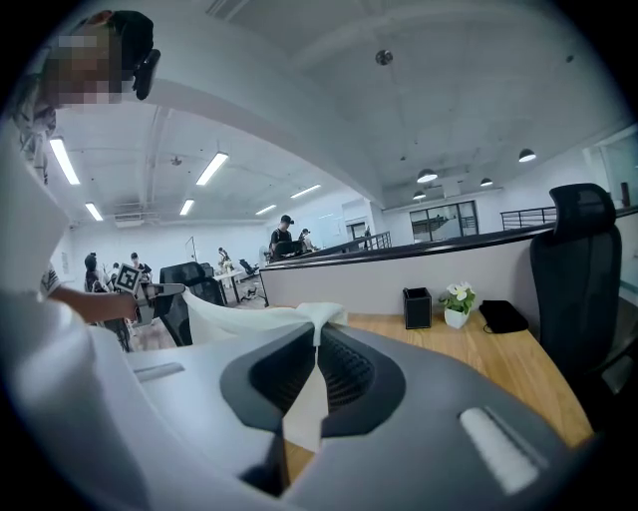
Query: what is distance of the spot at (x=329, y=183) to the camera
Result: 5.50m
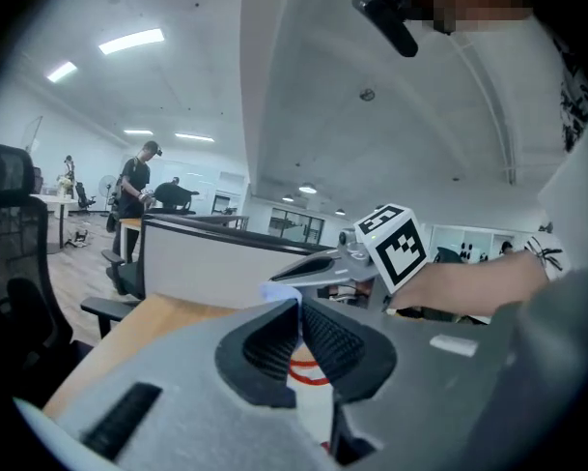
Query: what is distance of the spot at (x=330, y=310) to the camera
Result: 0.09m
